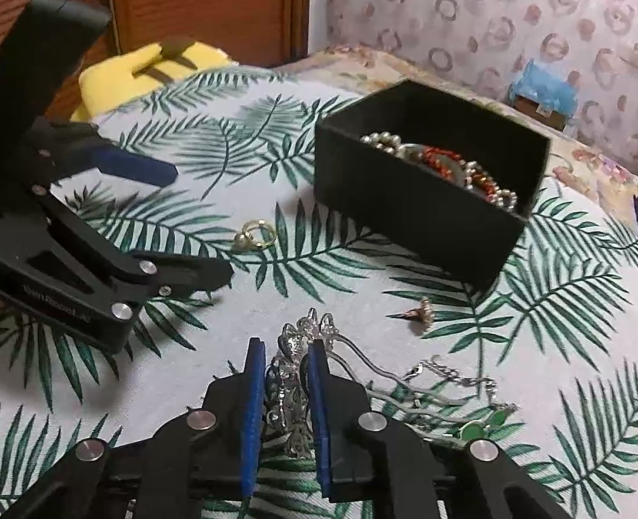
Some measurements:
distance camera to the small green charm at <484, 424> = 14.1 cm.
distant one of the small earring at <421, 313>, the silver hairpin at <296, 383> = The small earring.
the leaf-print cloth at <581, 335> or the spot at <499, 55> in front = The leaf-print cloth at <581, 335>.
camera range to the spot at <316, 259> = 20.3 cm.
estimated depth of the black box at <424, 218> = 18.9 cm.
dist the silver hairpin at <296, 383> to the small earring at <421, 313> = 8.1 cm.
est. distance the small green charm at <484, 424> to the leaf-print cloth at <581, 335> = 9.5 cm.
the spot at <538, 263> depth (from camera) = 21.1 cm.
